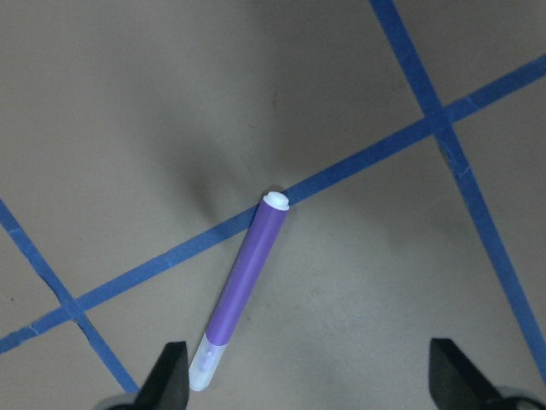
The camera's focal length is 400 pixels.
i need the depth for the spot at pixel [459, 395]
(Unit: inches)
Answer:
4.8 inches
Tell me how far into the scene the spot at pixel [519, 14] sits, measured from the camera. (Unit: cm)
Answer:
19.2 centimetres
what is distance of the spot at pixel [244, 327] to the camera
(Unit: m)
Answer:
0.243 metres
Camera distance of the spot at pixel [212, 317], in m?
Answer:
0.236 metres
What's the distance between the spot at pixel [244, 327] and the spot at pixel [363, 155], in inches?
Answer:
4.9 inches
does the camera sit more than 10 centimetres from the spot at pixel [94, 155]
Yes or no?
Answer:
yes
